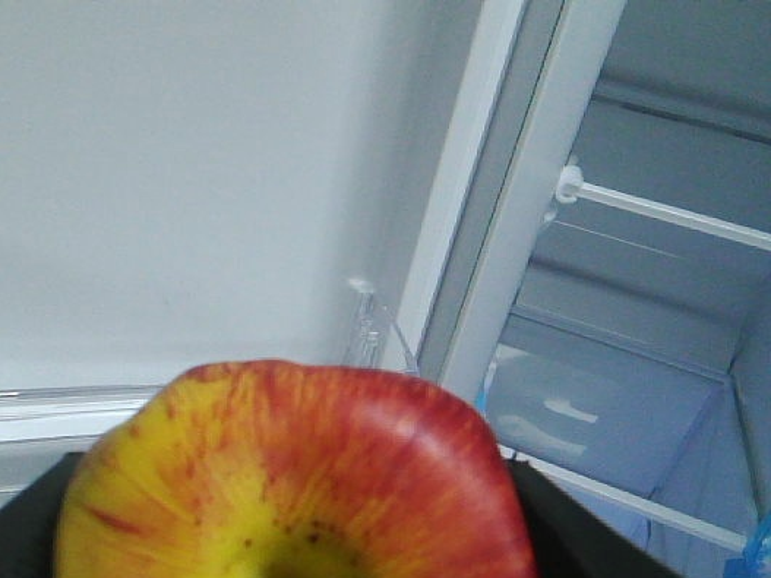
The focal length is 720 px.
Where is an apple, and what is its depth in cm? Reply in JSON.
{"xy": [291, 533], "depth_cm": 9.0}
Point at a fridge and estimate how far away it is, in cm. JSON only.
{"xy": [502, 201], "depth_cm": 40.3}
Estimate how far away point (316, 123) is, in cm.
38.7
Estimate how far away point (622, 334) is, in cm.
104.3
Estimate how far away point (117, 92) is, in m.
0.350
